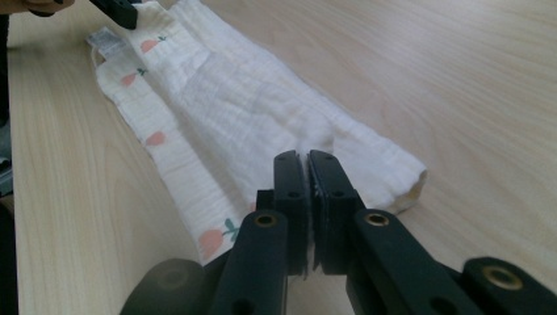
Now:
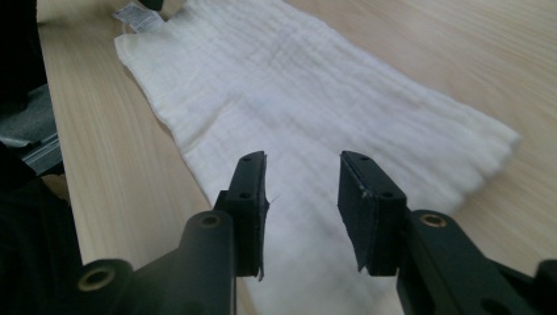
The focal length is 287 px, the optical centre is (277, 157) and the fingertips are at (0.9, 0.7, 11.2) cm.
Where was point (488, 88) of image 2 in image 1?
[413, 120]
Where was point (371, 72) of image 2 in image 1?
[307, 103]
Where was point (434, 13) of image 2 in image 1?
[375, 47]
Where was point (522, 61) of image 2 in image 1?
[446, 95]
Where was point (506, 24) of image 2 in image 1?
[437, 60]
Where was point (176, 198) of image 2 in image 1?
[119, 225]
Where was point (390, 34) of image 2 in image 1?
[335, 66]
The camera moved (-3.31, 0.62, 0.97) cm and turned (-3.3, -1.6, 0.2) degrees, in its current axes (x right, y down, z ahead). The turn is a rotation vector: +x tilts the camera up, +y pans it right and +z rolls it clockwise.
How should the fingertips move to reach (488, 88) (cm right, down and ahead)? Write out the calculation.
Same point in image 1: (413, 120)
Lens distortion: small
Corrected for the turn = (413, 120) rotated by (3.3, 1.6, -0.2) degrees = (424, 102)
Shift in x = 424 - 488 = -64 px
Pixels from centre = 424 - 277 = 147 px
Depth = (focal length * move right - pixels from centre * move ahead) / shift = (287 * (-3.31) - 147 * 0.97) / (-64) = (-949.97 - 142.59) / (-64) = -1092.56 / (-64) = 17.1 cm
Right of the camera = (x - centre x) * depth / focal length = (488 - 277) * 17.1 / 287 = 12.6 cm
Down from the camera = (y - centre y) * depth / focal length = (88 - 157) * 17.1 / 287 = -4.1 cm
From the fingertips = (right, down, depth) - fingertips = (12.6, -4.1, 17.1) - (0.9, 0.7, 11.2) = (11.7, -4.8, 5.9) cm
Between the fingers? no
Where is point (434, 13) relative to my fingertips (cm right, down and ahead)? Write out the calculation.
Same point in image 1: (375, 47)
Lens distortion: small
Corrected for the turn = (375, 47) rotated by (3.3, 1.6, -0.2) degrees = (386, 26)
Shift in x = 386 - 434 = -48 px
Pixels from centre = 386 - 277 = 109 px
Depth = (focal length * move right - pixels from centre * move ahead) / shift = (287 * (-3.31) - 109 * 0.97) / (-48) = (-949.97 - 105.73) / (-48) = -1055.7 / (-48) = 22.0 cm
Right of the camera ≈ 12.1 cm
Down from the camera ≈ -11.1 cm
From the fingertips = (right, down, depth) - fingertips = (12.1, -11.1, 22.0) - (0.9, 0.7, 11.2) = (11.2, -11.8, 10.8) cm
Between the fingers? no
